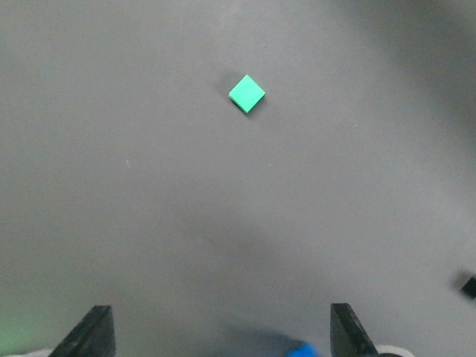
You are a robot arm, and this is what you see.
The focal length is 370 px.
Lining up with the green cube near (246,95) — what's the left/right and up/down move for the gripper? Answer in metres. Number only. Use signs: + is left and down.
(-0.009, -0.160)
What's the approach distance from the fingertips to the green cube near (246,95)? Answer in metres. Number only.
0.372
